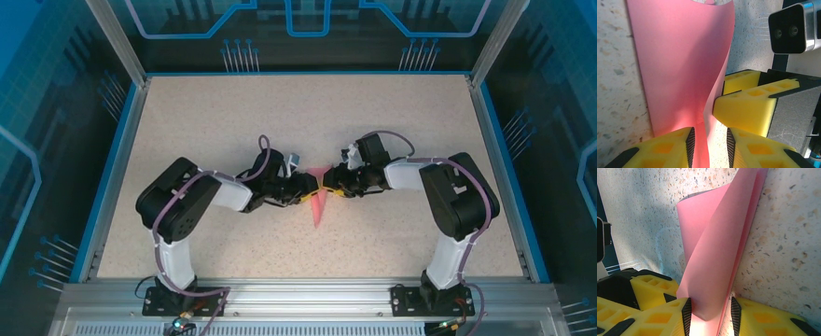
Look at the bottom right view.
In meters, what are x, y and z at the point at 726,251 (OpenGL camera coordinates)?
(0.010, 0.001, -0.079)

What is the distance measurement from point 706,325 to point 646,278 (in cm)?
7.4

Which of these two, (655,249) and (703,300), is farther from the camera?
(655,249)

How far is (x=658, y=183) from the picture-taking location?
139 millimetres

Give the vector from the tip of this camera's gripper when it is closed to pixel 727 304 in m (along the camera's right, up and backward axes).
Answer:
(0.012, -0.004, -0.010)

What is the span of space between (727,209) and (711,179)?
29 millimetres

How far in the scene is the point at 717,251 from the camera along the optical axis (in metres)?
0.080

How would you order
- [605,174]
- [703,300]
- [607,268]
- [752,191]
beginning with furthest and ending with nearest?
[607,268]
[605,174]
[703,300]
[752,191]

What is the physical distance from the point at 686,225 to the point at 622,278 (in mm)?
84

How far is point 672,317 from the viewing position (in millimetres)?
65

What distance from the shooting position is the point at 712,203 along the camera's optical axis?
0.088m

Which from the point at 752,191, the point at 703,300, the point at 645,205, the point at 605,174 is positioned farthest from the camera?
the point at 605,174

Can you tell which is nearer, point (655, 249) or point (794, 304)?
point (794, 304)

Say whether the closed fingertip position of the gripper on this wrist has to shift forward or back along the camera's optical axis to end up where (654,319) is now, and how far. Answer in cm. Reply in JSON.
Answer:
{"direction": "back", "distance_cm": 2.4}

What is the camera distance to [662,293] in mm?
117

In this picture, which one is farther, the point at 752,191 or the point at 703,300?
the point at 703,300

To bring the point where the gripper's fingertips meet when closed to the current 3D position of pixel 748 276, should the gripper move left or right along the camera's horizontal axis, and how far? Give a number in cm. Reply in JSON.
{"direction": "right", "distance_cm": 2.2}

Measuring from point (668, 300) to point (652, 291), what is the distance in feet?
0.056

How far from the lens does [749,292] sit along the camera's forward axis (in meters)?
0.084

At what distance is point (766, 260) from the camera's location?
70 mm

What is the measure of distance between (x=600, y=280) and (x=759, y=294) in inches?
5.55

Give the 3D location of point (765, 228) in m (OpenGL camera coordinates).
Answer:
(0.028, 0.012, -0.067)

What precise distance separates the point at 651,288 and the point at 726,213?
0.094 meters

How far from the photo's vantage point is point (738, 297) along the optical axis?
9.3 centimetres

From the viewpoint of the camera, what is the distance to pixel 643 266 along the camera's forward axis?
267 millimetres

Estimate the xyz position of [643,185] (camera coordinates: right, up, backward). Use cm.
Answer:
(-8.1, 8.4, -16.8)

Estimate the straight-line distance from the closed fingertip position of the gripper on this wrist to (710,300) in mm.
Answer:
4
